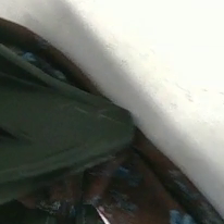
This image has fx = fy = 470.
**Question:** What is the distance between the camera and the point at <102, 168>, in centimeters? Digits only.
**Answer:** 15

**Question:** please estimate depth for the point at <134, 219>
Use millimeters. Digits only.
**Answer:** 155

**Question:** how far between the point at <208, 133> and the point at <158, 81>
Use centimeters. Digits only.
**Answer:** 2

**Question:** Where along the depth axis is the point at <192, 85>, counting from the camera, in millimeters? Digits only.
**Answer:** 130

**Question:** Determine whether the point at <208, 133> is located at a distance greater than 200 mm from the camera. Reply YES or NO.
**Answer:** NO

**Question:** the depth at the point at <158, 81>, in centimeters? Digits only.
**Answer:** 14

